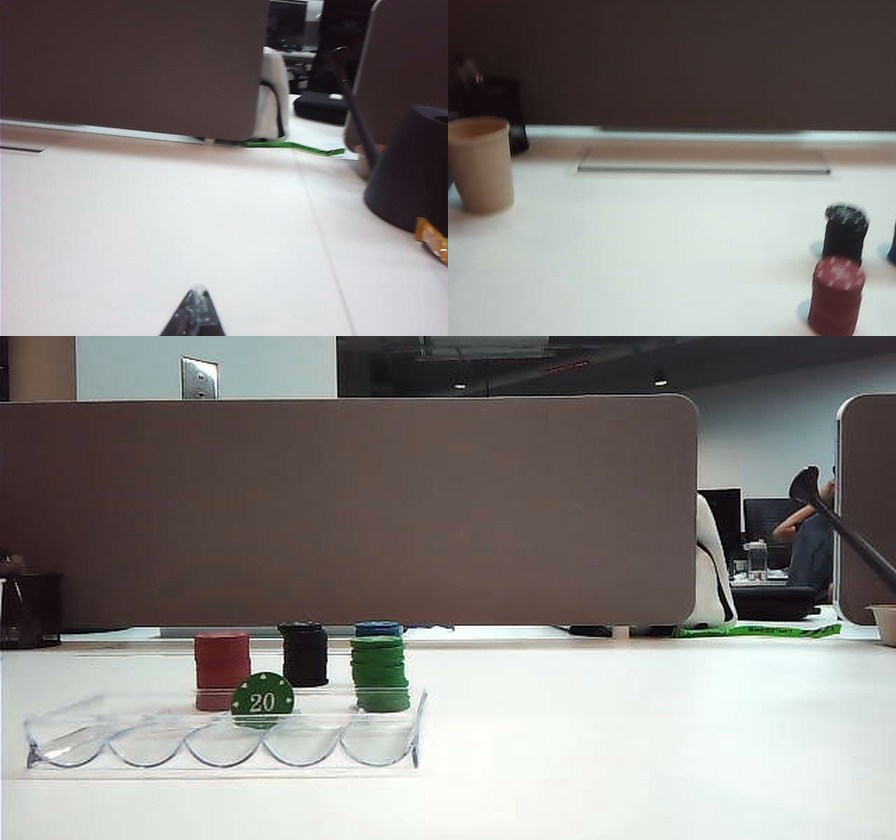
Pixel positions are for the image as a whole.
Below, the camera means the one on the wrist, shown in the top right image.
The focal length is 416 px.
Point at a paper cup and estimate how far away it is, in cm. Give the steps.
Position in the image: (478, 163)
Edge pixels: (470, 118), (475, 215)
Span in the image = sqrt((475 - 470)**2 + (215 - 118)**2) = 97 px
Real span ~ 11.3 cm
Distance = focal length * real span / span in the image = 416 * 11.3 / 97 = 48.5 cm
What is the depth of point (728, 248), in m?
0.443
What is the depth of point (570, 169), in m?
0.604
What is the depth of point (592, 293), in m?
0.374
